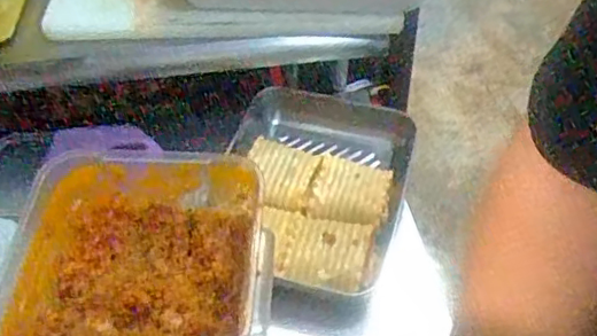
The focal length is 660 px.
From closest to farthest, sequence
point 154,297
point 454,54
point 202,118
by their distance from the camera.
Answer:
point 154,297 → point 202,118 → point 454,54

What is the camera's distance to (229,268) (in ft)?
1.748

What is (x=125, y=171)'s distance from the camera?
0.532 meters

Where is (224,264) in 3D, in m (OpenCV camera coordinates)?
(-0.060, 0.078, 0.534)

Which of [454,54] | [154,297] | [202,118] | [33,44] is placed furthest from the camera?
[454,54]

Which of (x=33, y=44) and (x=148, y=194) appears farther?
(x=33, y=44)

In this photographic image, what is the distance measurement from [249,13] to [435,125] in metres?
1.040

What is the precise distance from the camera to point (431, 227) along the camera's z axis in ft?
4.796

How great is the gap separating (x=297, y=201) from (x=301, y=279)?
0.308 ft

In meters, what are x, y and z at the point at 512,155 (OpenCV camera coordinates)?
(0.489, -0.029, 1.520)

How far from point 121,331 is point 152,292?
37 millimetres

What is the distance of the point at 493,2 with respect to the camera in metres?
1.877

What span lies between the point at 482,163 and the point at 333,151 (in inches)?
35.04

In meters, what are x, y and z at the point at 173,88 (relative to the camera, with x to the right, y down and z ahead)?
(-0.135, -0.086, 0.713)

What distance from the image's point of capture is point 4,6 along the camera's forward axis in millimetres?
663

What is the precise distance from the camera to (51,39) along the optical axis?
0.680 meters

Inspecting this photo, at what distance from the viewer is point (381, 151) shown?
734 millimetres

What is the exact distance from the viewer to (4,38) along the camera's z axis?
689mm

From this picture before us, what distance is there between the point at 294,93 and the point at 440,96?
3.347 feet

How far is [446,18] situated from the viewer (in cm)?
181.0

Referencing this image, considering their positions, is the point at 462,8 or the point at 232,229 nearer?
the point at 232,229

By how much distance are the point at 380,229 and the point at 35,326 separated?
0.328m

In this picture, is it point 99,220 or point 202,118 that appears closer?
point 99,220
